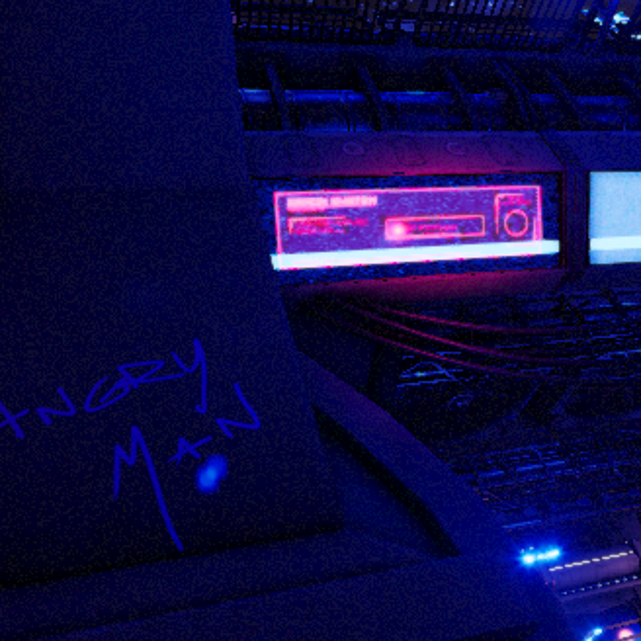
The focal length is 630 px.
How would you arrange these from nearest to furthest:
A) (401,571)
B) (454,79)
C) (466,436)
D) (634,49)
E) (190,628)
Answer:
1. (190,628)
2. (401,571)
3. (454,79)
4. (634,49)
5. (466,436)

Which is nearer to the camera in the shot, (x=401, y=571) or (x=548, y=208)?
(x=401, y=571)

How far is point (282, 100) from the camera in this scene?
914 cm

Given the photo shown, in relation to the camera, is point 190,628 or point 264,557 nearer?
point 190,628

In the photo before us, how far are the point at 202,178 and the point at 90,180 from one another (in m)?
1.11

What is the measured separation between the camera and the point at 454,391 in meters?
18.1

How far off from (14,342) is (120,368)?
0.86 meters

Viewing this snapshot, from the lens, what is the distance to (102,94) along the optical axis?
21.6 feet

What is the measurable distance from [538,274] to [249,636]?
7.37m

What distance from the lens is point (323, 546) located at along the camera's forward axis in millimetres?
4073

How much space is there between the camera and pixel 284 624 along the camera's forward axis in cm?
319

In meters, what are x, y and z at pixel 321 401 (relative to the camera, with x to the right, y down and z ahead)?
(0.01, 1.00, 7.64)

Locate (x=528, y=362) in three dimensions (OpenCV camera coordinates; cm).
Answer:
(270, 55, 813)

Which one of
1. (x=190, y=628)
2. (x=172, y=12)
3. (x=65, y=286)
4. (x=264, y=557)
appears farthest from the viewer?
(x=172, y=12)

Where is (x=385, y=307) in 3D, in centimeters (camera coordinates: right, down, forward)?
(89, -17, 852)

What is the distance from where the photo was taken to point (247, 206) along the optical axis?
6508 millimetres

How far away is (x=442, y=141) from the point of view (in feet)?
29.9

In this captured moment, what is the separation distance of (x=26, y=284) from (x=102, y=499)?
2.17 metres

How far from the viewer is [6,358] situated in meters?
4.82

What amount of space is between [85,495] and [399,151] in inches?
250

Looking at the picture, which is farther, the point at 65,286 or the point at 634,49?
the point at 634,49

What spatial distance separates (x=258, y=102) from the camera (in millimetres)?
9280

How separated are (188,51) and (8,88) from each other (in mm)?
1890
